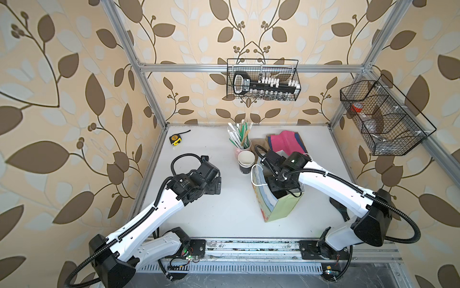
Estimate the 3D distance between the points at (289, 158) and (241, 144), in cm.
43.6
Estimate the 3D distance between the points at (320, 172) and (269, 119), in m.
0.783
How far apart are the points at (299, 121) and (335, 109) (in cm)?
23.5
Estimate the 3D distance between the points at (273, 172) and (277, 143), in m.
0.500
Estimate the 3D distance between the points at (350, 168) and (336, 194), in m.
0.734
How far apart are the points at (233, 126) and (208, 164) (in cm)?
38.3
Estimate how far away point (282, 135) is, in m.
1.068
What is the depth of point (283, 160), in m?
0.607
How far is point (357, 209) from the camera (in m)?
0.441
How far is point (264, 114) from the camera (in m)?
1.195
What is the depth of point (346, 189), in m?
0.460
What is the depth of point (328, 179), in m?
0.480
